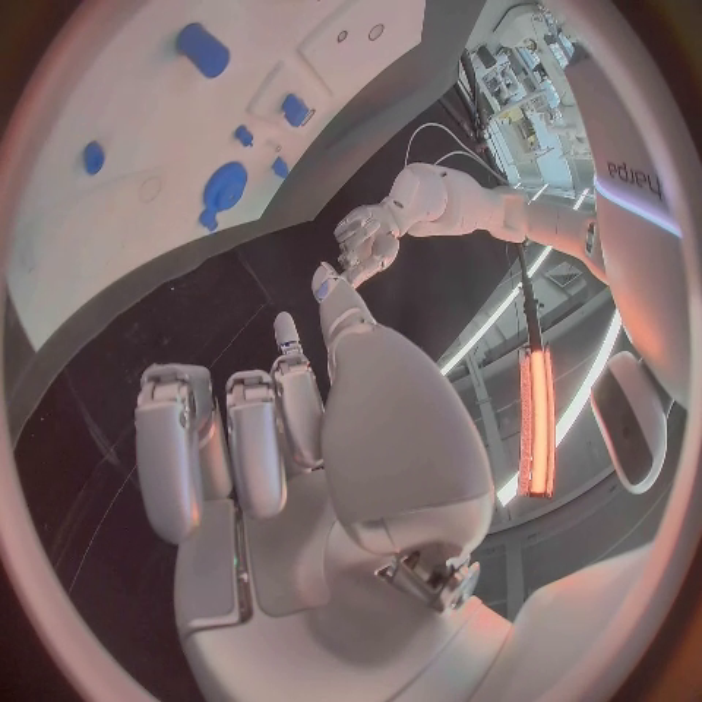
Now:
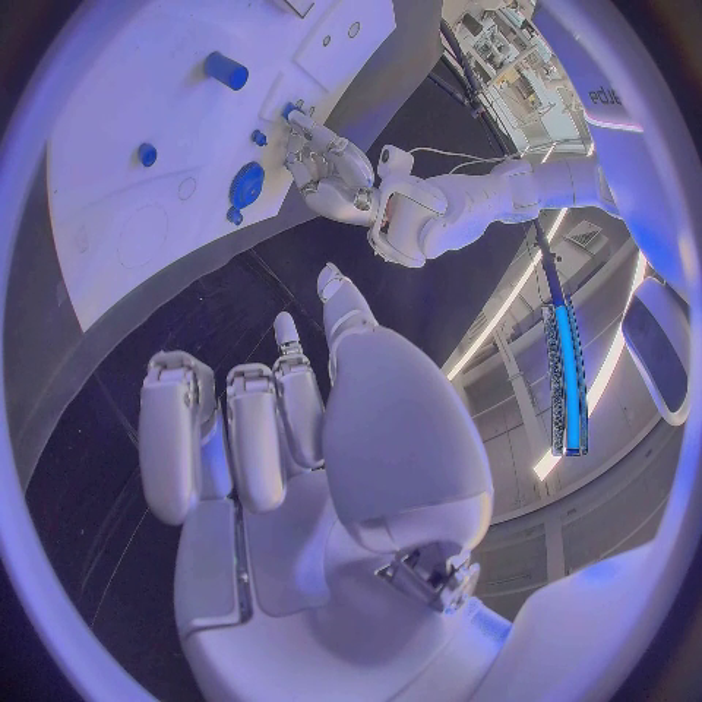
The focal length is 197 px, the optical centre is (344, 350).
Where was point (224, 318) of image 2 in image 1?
[195, 314]
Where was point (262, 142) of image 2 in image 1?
[247, 141]
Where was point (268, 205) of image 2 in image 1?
[249, 209]
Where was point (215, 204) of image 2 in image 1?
[185, 205]
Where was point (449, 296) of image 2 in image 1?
[428, 319]
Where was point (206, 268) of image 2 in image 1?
[174, 272]
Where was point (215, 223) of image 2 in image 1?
[185, 226]
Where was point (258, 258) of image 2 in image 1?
[235, 257]
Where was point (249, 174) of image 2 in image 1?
[228, 176]
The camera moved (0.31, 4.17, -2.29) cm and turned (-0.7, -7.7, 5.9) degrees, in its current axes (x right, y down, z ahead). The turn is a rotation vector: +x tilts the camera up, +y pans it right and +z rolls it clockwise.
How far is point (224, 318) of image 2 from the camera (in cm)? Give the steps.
In image 1: (195, 314)
Lens distortion: too large to triangulate
Depth by eye ≈ 71.1 cm
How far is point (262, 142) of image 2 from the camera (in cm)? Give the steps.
In image 1: (247, 141)
Lens distortion: too large to triangulate
Depth by eye ≈ 17.8 cm
